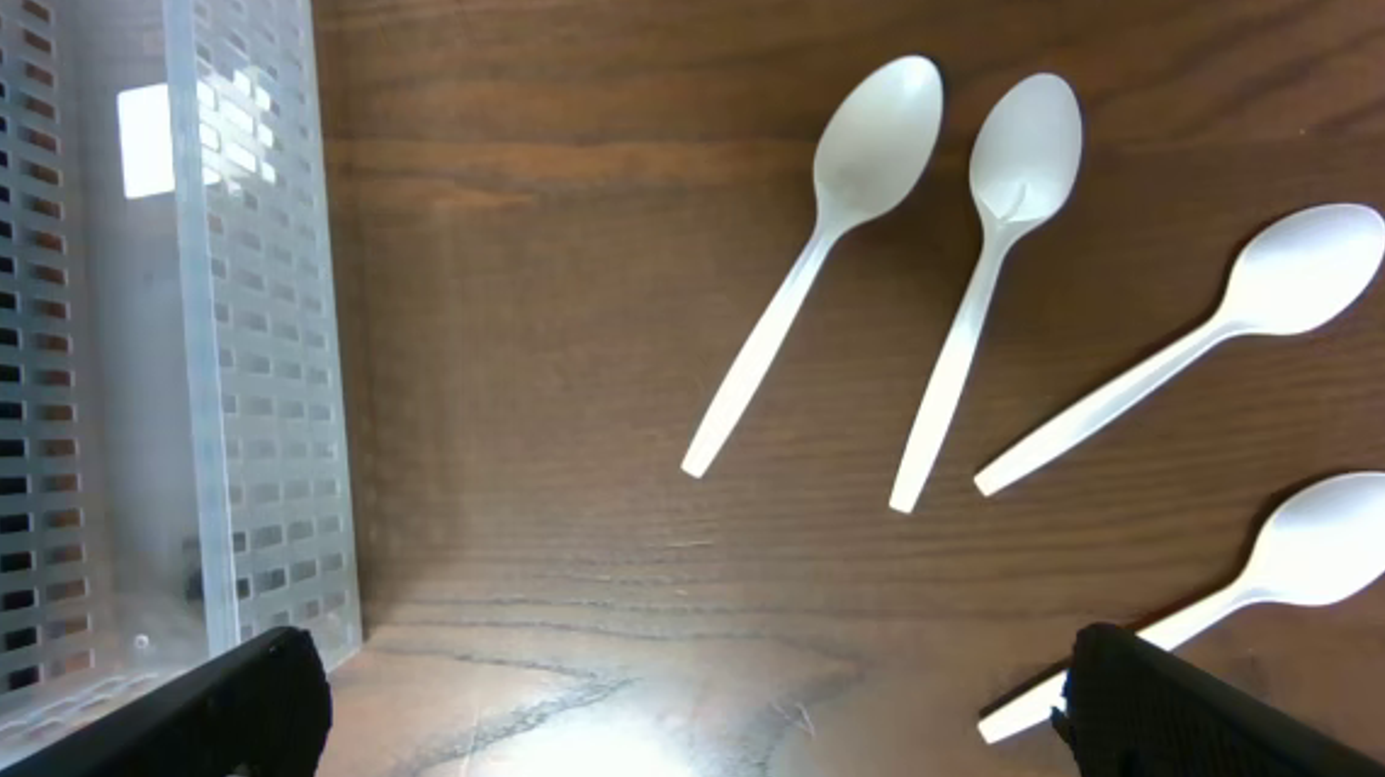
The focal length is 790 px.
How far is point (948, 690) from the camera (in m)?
0.277
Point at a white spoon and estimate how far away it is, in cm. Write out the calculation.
Pixel: (878, 137)
Endpoints: (745, 409), (921, 57)
Apparent size = √((921 − 745)² + (409 − 57)²) = 394 px
Real size ≈ 13.8 cm
Distance = focal length × real size ÷ apparent size = 790 × 13.8 ÷ 394 = 27.7 cm
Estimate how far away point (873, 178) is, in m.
0.281
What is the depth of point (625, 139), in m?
0.300
